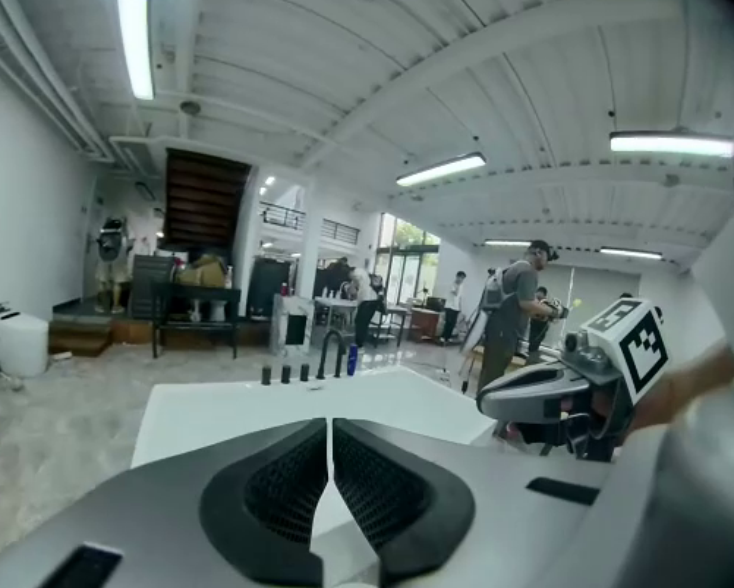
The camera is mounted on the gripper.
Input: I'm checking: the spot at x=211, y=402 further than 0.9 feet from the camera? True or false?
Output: True.
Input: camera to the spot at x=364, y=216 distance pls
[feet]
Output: I'd say 17.3 feet.
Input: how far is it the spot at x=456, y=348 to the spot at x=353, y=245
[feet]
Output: About 11.3 feet.
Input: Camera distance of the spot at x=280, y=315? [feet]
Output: That's 9.3 feet.
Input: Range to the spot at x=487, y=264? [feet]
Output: Close to 18.8 feet.
